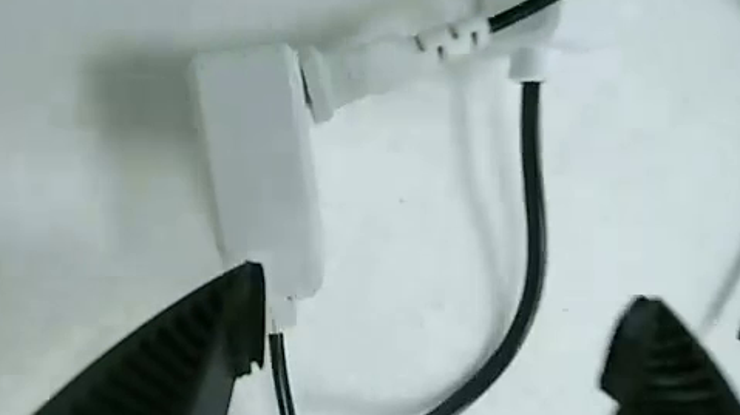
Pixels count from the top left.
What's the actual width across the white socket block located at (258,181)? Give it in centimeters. The white socket block located at (258,181): about 2.5 centimeters.
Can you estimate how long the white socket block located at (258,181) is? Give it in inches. 2.6 inches end to end.
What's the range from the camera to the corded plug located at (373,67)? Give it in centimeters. Roughly 16.5 centimeters from the viewpoint.
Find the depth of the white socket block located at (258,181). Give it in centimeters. It's roughly 16.0 centimeters from the lens.
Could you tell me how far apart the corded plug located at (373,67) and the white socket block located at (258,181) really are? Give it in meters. It's about 0.038 meters.
